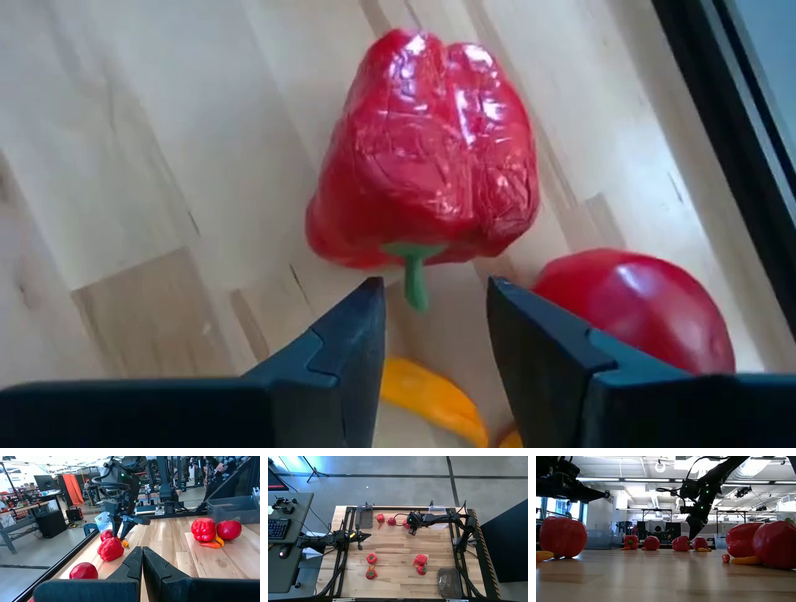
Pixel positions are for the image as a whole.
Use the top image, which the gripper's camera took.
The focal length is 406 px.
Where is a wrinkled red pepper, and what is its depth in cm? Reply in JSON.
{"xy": [425, 154], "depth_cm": 9.8}
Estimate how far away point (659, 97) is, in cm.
19.4
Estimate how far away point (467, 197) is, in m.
0.10
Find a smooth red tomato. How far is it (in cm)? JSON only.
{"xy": [635, 313], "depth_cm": 12.1}
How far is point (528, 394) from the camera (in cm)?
8.0
